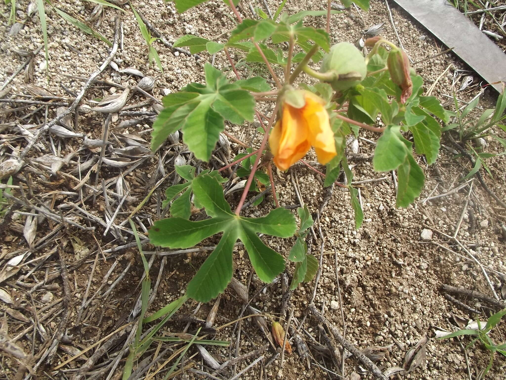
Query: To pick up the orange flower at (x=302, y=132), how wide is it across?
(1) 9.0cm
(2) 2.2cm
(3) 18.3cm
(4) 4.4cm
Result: (4) 4.4cm
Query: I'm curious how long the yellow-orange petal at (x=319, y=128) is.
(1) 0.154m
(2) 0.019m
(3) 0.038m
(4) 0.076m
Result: (3) 0.038m
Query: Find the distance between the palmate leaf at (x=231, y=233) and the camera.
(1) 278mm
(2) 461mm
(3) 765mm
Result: (1) 278mm
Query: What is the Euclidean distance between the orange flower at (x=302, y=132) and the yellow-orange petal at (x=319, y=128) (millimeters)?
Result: 11mm.
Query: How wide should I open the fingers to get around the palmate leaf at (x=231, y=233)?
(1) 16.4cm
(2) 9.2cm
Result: (2) 9.2cm
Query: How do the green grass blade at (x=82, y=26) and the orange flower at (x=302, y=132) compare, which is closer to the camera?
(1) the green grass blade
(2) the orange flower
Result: (2) the orange flower
